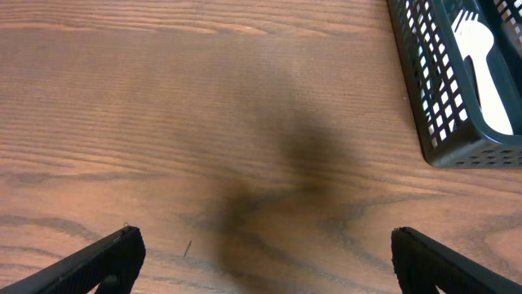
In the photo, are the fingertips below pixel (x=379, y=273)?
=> no
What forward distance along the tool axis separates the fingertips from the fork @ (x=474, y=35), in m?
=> 0.242 m
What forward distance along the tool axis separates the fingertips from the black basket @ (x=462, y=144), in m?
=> 0.099 m
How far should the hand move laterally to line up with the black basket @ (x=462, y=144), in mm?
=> 143 mm to the right
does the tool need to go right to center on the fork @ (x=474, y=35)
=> yes
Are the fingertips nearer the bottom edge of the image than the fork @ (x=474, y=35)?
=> yes
